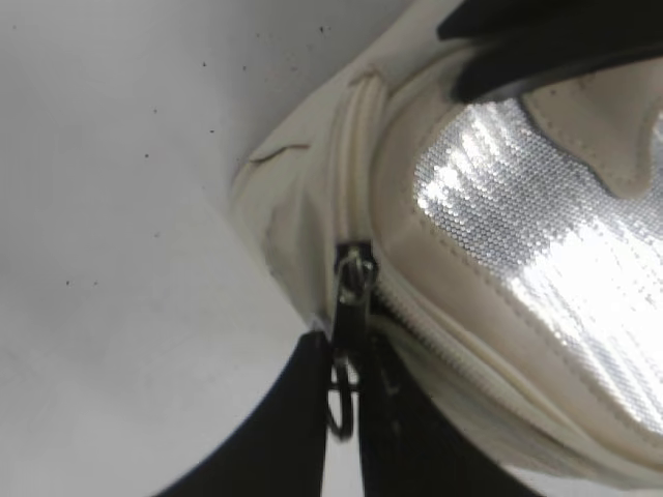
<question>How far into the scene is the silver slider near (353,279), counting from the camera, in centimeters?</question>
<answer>The depth is 9.3 centimeters.</answer>
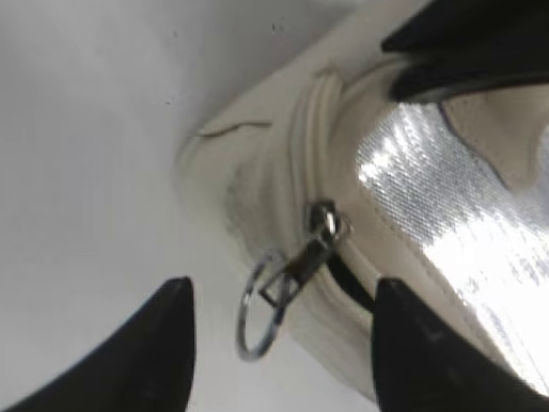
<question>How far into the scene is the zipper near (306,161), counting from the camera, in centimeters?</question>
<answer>The depth is 12.7 centimeters.</answer>
